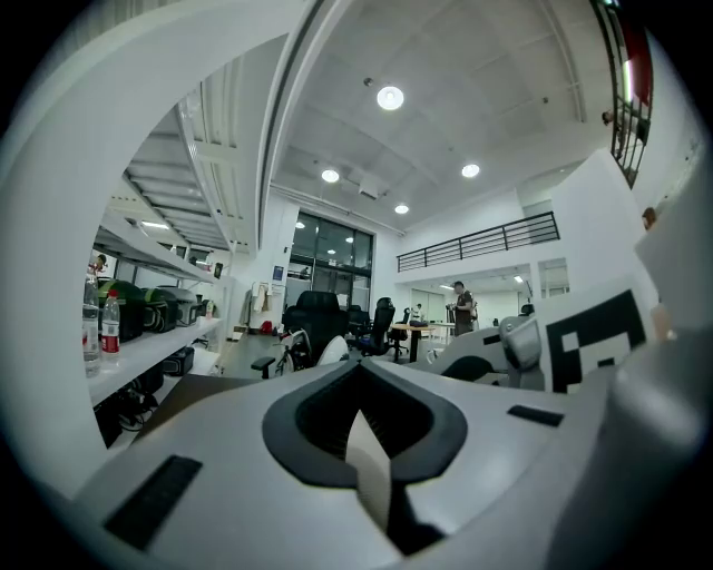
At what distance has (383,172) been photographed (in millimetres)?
5247

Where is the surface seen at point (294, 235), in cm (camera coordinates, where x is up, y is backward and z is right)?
(156.4, -569.3, -222.4)

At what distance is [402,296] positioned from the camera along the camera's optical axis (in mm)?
7273

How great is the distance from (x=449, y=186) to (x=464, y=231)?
1771 millimetres

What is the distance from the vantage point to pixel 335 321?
1.318 meters

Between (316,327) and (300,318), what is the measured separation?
0.496ft

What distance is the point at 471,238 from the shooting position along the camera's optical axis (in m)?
4.857

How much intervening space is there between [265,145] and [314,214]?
15.621 feet

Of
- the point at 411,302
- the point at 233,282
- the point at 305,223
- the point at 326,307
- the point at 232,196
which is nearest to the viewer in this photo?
the point at 326,307

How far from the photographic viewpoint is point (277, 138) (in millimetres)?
1410

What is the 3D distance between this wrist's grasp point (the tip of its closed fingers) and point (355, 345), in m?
2.486

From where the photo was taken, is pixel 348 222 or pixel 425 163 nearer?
pixel 425 163

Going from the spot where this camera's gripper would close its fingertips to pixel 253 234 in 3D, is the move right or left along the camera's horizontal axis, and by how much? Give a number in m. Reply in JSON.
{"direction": "left", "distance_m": 2.221}

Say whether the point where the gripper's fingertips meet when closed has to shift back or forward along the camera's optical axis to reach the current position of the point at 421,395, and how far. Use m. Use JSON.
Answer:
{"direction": "back", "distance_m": 0.053}

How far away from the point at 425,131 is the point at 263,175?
4506 mm

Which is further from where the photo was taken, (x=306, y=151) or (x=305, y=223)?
(x=305, y=223)

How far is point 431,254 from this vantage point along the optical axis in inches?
241.78

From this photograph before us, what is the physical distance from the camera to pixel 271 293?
4582mm

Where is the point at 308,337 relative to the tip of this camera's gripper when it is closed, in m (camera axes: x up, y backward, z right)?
(-0.368, -1.024, -0.356)

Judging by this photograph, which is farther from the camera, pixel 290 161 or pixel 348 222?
pixel 348 222

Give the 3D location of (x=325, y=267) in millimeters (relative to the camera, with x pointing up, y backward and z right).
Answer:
(421, -6129, -1148)

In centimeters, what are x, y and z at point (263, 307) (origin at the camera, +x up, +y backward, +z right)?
(-85.1, -452.6, -274.7)

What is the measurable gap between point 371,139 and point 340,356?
5640mm

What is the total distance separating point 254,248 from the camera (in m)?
4.040

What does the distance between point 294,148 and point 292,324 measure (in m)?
5.768

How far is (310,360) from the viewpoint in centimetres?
109.7

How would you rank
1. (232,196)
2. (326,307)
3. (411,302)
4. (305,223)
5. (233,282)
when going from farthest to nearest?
(411,302) > (305,223) > (233,282) > (232,196) > (326,307)
